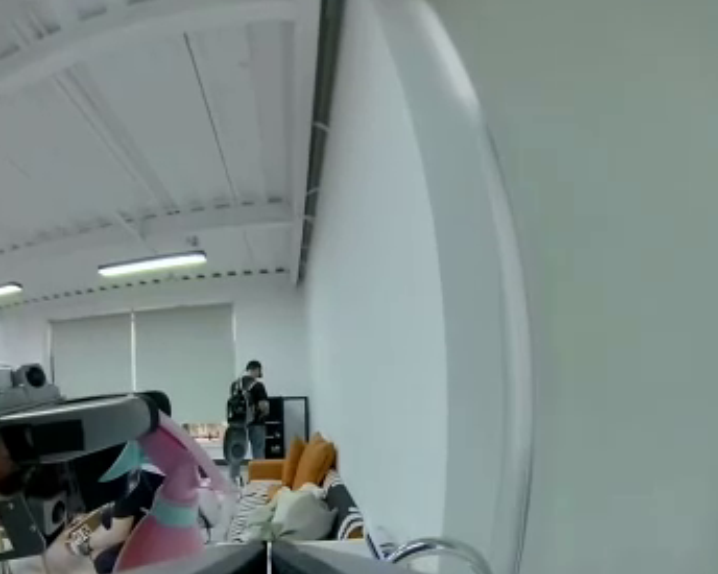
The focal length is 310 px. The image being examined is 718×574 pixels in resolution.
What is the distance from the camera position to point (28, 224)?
195.6 cm

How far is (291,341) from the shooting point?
151.46 inches

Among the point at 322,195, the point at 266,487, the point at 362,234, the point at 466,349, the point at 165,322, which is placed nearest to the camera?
the point at 466,349

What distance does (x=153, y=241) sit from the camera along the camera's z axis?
2692 millimetres

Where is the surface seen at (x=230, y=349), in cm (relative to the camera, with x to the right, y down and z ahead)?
(-157.0, 73.0, 362.6)

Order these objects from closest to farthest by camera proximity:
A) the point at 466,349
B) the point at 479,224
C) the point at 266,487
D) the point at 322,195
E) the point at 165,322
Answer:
1. the point at 466,349
2. the point at 479,224
3. the point at 266,487
4. the point at 322,195
5. the point at 165,322

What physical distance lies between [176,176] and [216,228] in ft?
1.960

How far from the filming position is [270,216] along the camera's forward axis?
2.763m

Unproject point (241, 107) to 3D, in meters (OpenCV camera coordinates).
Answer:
(-0.619, -1.086, 1.753)

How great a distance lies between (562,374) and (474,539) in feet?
1.190

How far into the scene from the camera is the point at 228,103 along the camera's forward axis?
1702mm

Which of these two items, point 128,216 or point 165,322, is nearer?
point 128,216

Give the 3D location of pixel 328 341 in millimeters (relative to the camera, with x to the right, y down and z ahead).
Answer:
(-198, 361, 2131)

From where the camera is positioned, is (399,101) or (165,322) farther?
(165,322)

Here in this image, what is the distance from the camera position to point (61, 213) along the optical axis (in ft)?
6.719

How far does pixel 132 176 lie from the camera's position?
1985mm

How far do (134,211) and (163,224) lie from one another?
0.287 metres

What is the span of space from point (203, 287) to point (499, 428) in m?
3.887

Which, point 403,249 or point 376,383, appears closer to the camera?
point 403,249

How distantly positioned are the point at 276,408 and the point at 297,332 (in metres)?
0.993

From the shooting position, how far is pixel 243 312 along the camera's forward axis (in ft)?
12.414

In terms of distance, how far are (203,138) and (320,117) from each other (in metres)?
0.755

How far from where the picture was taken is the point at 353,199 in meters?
1.378
